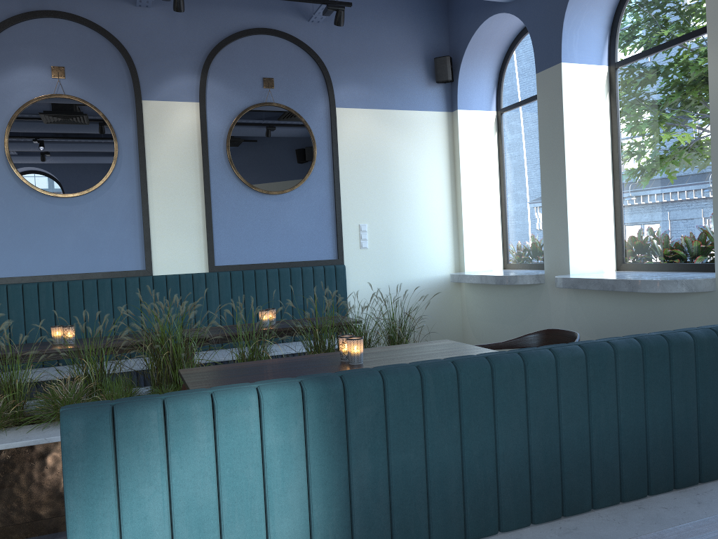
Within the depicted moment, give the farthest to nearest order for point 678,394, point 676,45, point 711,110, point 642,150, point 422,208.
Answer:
point 422,208 → point 642,150 → point 676,45 → point 711,110 → point 678,394

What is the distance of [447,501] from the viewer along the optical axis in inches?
66.4

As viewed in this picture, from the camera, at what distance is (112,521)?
138 cm

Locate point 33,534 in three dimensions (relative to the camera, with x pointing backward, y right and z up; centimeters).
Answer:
(-294, -154, -125)

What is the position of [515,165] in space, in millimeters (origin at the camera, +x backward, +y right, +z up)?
(-6379, 1608, 1061)

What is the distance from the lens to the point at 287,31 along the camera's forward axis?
588cm

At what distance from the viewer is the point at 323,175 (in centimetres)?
602

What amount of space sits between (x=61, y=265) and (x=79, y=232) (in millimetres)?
311

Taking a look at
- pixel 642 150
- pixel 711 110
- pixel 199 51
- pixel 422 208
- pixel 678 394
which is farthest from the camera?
pixel 422 208

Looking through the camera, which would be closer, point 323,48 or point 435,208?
point 323,48

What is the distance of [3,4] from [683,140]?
5.39 m

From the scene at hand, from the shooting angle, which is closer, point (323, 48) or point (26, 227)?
point (26, 227)

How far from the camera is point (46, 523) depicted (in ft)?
9.70

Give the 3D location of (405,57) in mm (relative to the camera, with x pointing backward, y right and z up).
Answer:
(-6328, 475, 2159)

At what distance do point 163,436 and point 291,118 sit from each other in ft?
15.8

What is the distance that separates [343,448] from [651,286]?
9.70 feet

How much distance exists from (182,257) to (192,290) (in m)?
0.31

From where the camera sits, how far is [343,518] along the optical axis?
158 cm

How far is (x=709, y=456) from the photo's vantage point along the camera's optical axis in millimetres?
2039

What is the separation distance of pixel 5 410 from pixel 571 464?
106 inches

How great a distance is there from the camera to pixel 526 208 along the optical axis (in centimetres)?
625

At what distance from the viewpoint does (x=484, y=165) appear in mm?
6555

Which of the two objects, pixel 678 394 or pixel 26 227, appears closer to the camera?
pixel 678 394
